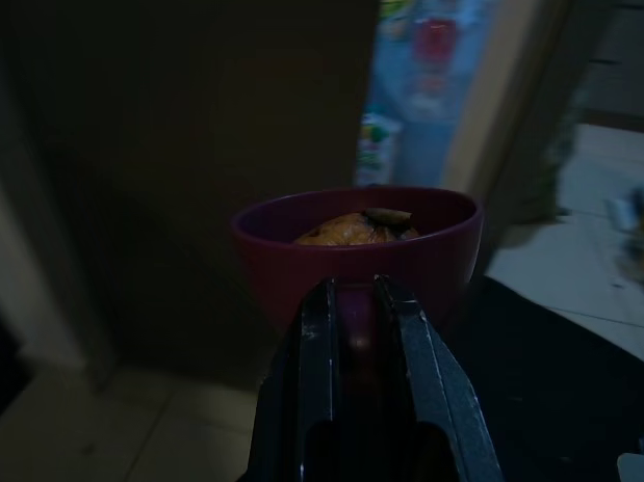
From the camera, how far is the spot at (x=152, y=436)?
32.2 in
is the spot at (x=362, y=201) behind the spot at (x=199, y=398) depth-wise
No
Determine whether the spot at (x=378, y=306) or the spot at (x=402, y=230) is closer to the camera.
The spot at (x=378, y=306)
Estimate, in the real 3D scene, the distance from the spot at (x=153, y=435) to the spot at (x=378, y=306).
34.9 in
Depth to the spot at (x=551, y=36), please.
15.8 in
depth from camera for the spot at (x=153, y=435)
32.3 in
